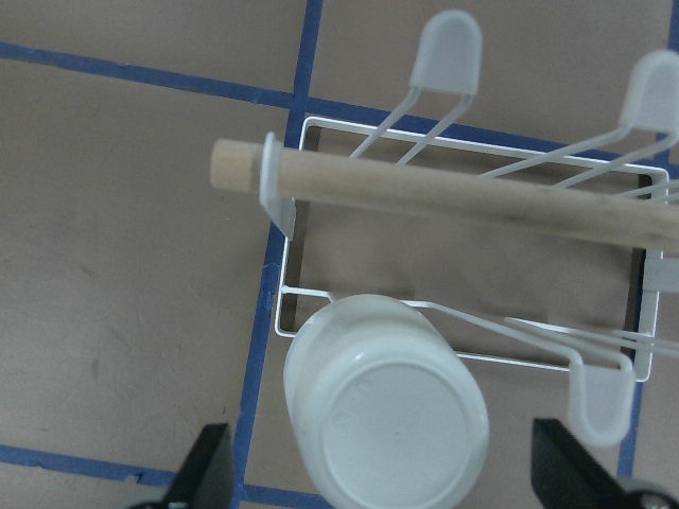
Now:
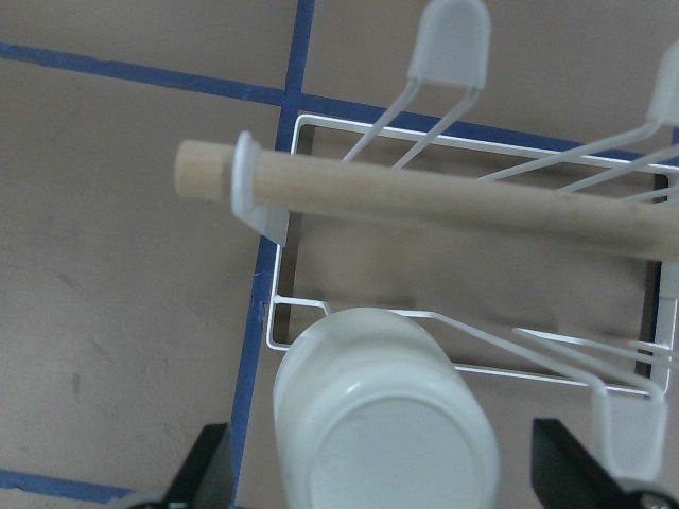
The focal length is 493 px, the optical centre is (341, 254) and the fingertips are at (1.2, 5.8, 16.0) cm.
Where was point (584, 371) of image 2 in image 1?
[566, 347]
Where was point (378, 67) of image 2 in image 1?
[381, 73]
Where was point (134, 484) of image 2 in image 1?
[149, 463]
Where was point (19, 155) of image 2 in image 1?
[42, 153]
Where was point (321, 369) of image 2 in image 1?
[332, 342]
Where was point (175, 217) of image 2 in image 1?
[188, 212]
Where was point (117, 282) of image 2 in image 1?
[134, 273]
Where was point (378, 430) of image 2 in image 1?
[382, 392]
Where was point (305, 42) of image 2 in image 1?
[312, 49]
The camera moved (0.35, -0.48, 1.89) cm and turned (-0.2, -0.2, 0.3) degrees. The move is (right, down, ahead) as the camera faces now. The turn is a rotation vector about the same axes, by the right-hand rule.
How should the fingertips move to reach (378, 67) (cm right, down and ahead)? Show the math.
In image 1: (381, 73)
Lens distortion: small
Without the rotation = (381, 73) rotated by (0.2, 0.2, -0.3) degrees = (382, 71)
Disparity in x = 382 - 378 = 4 px, too small to triangulate
Depth by eye ≈ 29.1 cm
Right of the camera = (x - centre x) · depth / focal length = (378 - 341) · 29.1 / 493 = 2.2 cm
Down from the camera = (y - centre y) · depth / focal length = (67 - 254) · 29.1 / 493 = -11.0 cm
From the fingertips = (right, down, depth) - fingertips = (2.2, -11.0, 29.1) - (1.2, 5.8, 16.0) = (1.0, -16.8, 13.1) cm
Between the fingers? no
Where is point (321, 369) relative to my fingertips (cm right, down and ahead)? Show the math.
In image 1: (332, 342)
Lens distortion: small
Without the rotation = (332, 342) rotated by (0.2, 0.2, -0.3) degrees = (334, 340)
Disparity in y = 340 - 369 = -29 px
Pixels from centre = 340 - 254 = 86 px
Depth = (focal length · move down - pixels from centre · move ahead) / disparity = (493 · (-0.48) - 86 · 1.89) / (-29) = (-236.64 - 162.54) / (-29) = -399.18 / (-29) = 13.8 cm
Right of the camera = (x - centre x) · depth / focal length = (321 - 341) · 13.8 / 493 = -0.6 cm
Down from the camera = (y - centre y) · depth / focal length = (369 - 254) · 13.8 / 493 = 3.2 cm
From the fingertips = (right, down, depth) - fingertips = (-0.6, 3.2, 13.8) - (1.2, 5.8, 16.0) = (-1.8, -2.6, -2.2) cm
Between the fingers? no
